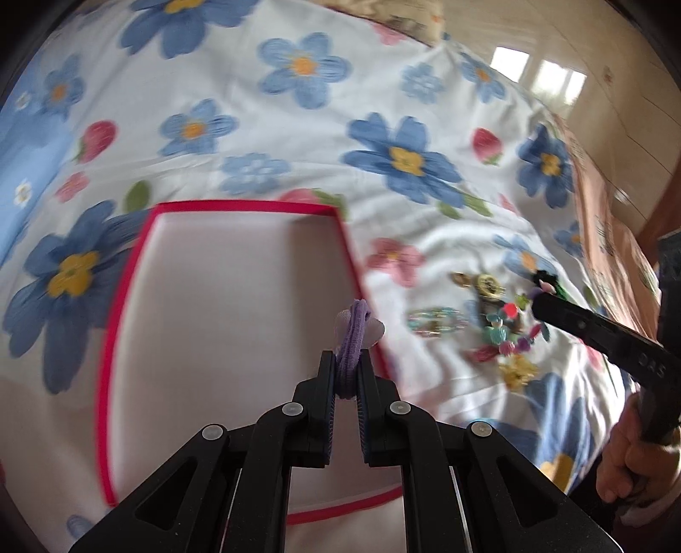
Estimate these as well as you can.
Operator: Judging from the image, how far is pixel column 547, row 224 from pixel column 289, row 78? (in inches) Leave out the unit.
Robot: 30.4
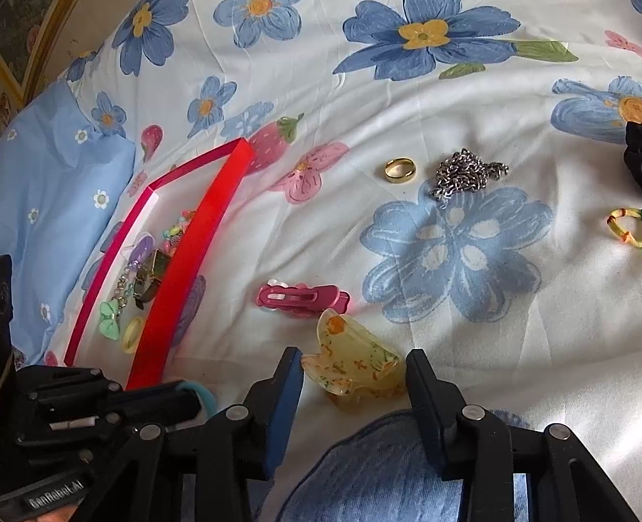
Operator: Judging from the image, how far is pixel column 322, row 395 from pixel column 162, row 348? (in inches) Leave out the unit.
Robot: 5.6
